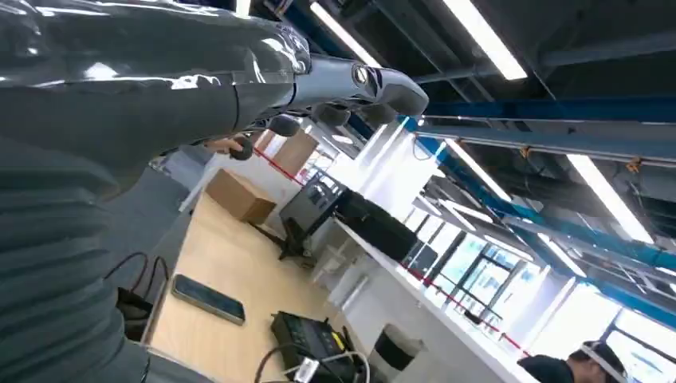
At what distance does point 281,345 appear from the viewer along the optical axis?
2.130 ft

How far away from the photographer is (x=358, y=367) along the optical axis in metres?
0.672

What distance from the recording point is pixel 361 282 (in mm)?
1143

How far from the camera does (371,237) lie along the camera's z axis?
1044 millimetres
